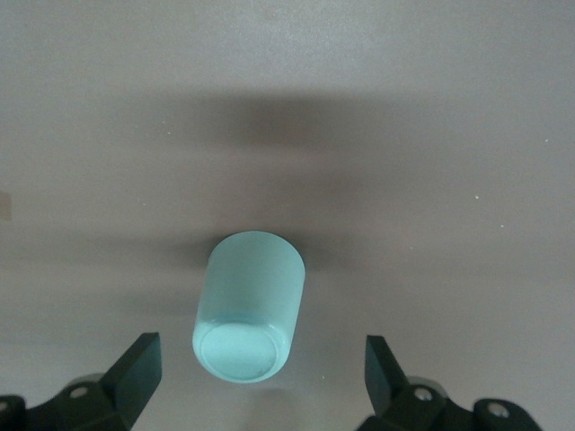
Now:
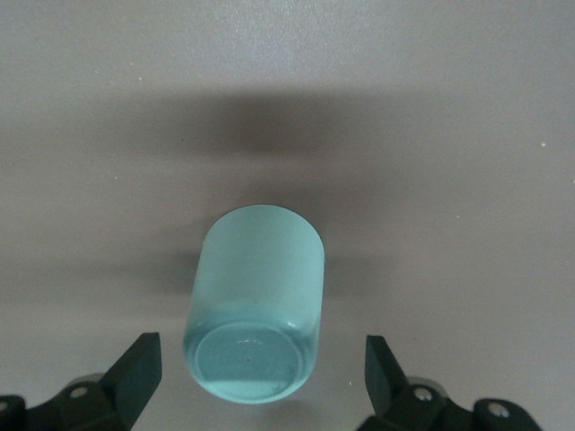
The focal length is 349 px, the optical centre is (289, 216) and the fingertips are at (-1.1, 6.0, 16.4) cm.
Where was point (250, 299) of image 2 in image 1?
[244, 307]
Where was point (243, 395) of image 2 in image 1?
[234, 376]
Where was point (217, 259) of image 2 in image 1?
[221, 274]
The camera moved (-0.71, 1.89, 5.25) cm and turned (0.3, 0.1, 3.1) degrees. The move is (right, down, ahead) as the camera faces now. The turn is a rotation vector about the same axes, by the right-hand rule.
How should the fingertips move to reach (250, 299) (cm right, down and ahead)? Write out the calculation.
Match in image 1: (244, 307)
Lens distortion: small
With the camera's turn undone = (244, 307) rotated by (-0.3, -0.1, -3.1) degrees = (248, 311)
Disparity in y = 311 − 299 = 12 px
Pixels from centre = 311 − 216 = 95 px
Depth = (focal length × move down − pixels from centre × move ahead) / disparity = (349 × 1.89 − 95 × 5.25) / 12 = (659.61 − 498.75) / 12 = 160.86 / 12 = 13.4 cm
Right of the camera = (x − centre x) × depth / focal length = (250 − 289) × 13.4 / 349 = -1.5 cm
Down from the camera = (y − centre y) × depth / focal length = (299 − 216) × 13.4 / 349 = 3.2 cm
From the fingertips = (right, down, depth) − fingertips = (-1.5, 3.2, 13.4) − (-1.1, 6.0, 16.4) = (-0.4, -2.8, -3.0) cm
Between the fingers? no
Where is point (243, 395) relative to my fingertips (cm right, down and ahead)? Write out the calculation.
Match in image 1: (234, 376)
Lens distortion: small
With the camera's turn undone = (234, 376) rotated by (-0.3, -0.1, -3.1) degrees = (242, 381)
Disparity in y = 381 − 395 = -14 px
Pixels from centre = 381 − 216 = 165 px
Depth = (focal length × move down − pixels from centre × move ahead) / disparity = (349 × 1.89 − 165 × 5.25) / (-14) = (659.61 − 866.25) / (-14) = -206.64 / (-14) = 14.8 cm
Right of the camera = (x − centre x) × depth / focal length = (243 − 289) × 14.8 / 349 = -2.0 cm
Down from the camera = (y − centre y) × depth / focal length = (395 − 216) × 14.8 / 349 = 7.6 cm
From the fingertips = (right, down, depth) − fingertips = (-2.0, 7.6, 14.8) − (-1.1, 6.0, 16.4) = (-0.9, 1.6, -1.6) cm
Between the fingers? maybe
